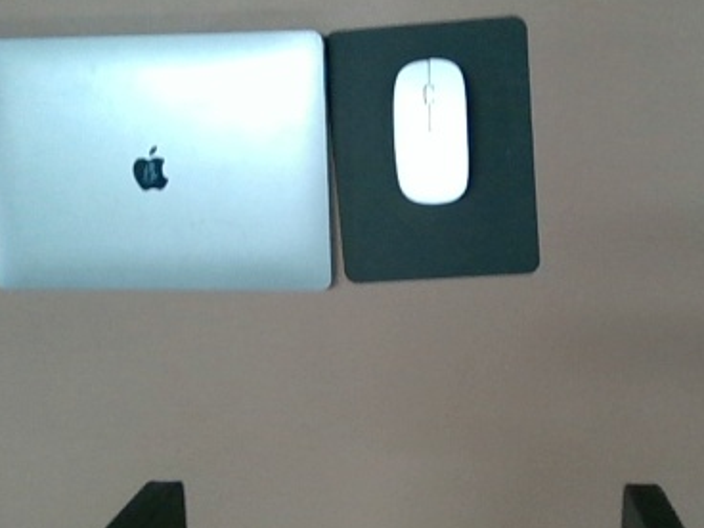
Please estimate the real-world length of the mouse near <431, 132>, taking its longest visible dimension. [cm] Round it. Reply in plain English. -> Somewhere around 12 centimeters.
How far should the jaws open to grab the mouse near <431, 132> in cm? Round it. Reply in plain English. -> Roughly 6 centimeters.
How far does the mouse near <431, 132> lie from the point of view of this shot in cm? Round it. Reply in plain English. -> Estimated at 60 centimeters.
